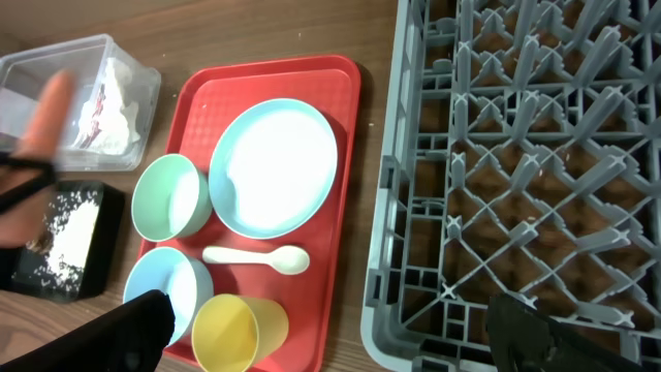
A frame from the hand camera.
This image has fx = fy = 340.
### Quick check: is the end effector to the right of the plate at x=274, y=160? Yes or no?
Yes.

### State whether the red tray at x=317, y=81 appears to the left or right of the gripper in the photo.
Left.

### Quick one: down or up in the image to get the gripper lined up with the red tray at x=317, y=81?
Up.

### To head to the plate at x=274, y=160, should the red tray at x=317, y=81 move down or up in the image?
Down.

